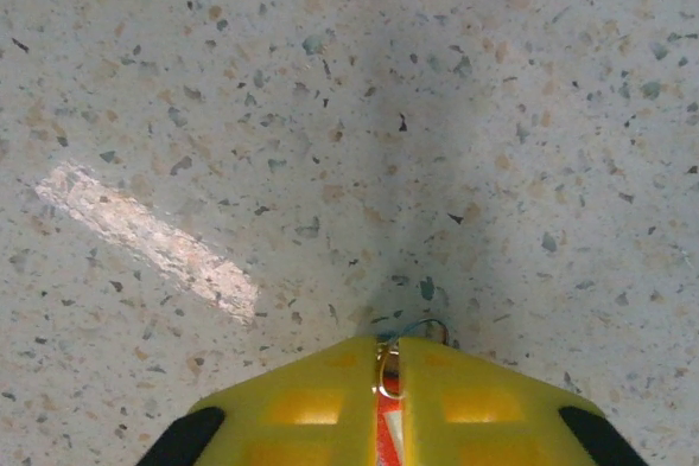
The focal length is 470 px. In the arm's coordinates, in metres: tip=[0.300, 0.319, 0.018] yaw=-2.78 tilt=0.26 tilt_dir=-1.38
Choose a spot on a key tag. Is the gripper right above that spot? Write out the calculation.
Key tag: pixel (386, 434)
Where the gripper would land: (387, 344)
Error right in the picture ≈ -0.001 m
Error up in the picture ≈ -0.021 m
Picture right, in the arm's axes = (cos(yaw), sin(yaw)) = (cos(-2.78), sin(-2.78)) = (-0.935, -0.354)
Picture up, in the arm's axes = (-sin(yaw), cos(yaw)) = (0.354, -0.935)
Move = error right · picture right + error up · picture up = -0.001 · (-0.935, -0.354) + (-0.021) · (0.354, -0.935) = (-0.006, 0.020) m
Target = tip + move = (0.300, 0.319) + (-0.006, 0.020) = (0.294, 0.339) m
Distance to move = √((-0.006)² + 0.020²) = 0.021 m
Lined up (within 0.02 m)? 0.021 ≥ 0.02, so no
